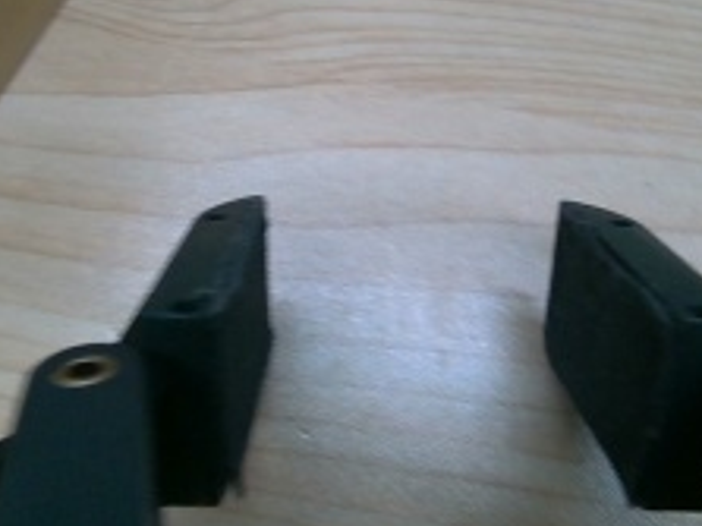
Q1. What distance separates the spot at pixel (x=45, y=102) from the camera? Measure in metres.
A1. 0.130

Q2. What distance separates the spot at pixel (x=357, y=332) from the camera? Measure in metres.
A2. 0.109

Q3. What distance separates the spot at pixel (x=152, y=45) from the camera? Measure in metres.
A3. 0.137

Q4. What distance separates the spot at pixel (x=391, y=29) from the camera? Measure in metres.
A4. 0.139

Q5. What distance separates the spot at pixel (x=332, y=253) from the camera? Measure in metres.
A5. 0.115

